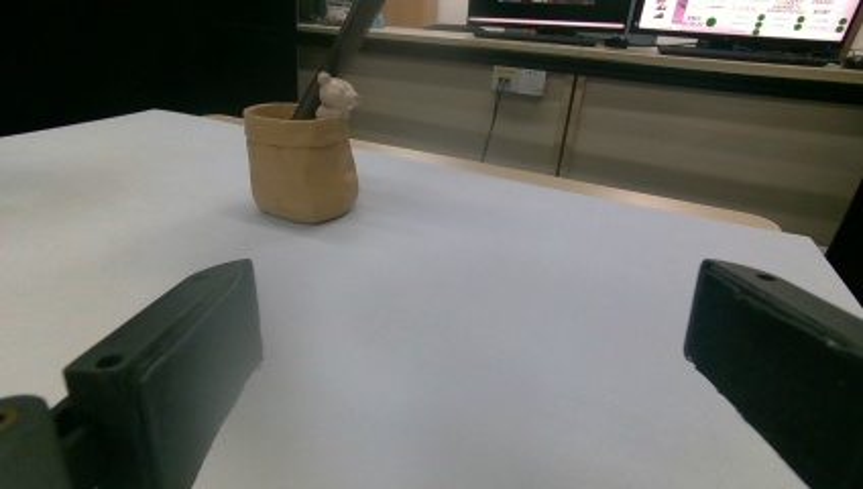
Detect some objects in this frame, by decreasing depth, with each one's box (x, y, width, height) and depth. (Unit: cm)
- white power outlet: [491, 65, 54, 31], 139.8 cm
- small beige figurine: [315, 71, 45, 47], 32.3 cm
- brown fabric pot: [244, 104, 114, 120], 32.1 cm

